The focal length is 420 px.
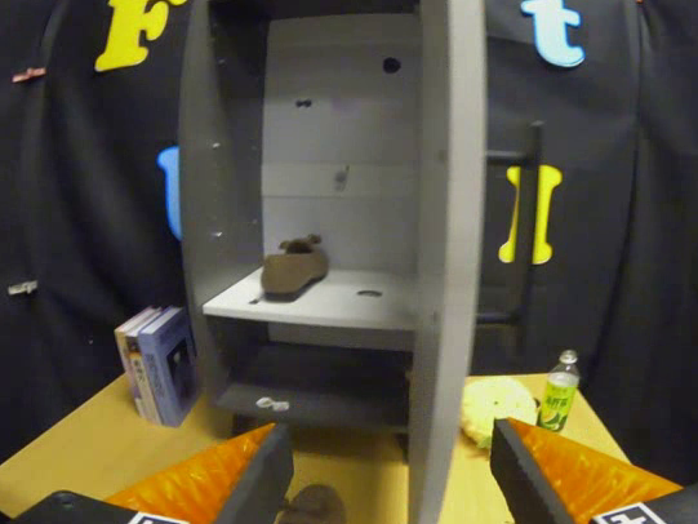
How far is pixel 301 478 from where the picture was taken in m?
0.596

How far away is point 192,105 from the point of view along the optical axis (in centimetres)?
52.9

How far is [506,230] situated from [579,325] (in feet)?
1.484

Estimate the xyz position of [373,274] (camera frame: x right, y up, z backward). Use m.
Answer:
(0.045, -0.026, -0.772)

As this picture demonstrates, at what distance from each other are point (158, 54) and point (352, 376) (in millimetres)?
977

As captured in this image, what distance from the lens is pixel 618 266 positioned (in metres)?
1.064

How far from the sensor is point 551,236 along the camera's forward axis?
42.11 inches

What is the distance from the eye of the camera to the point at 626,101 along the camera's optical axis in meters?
0.946

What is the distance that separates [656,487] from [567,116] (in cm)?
117.9

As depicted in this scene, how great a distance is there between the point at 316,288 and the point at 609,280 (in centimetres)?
91.4

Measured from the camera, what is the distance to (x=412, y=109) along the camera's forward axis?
714 mm

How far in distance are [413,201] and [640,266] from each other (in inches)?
30.71

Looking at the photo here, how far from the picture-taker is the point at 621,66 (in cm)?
91.8

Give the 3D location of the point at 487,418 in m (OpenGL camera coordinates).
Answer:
(0.241, -0.332, -0.677)

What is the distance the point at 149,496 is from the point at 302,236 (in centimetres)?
73.3

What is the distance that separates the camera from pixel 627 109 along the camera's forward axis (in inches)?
37.49

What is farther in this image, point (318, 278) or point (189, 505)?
point (318, 278)

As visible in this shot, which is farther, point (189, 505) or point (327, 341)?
point (327, 341)

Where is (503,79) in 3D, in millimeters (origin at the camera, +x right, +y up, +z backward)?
(412, 568, -970)

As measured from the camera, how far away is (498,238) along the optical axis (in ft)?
3.393
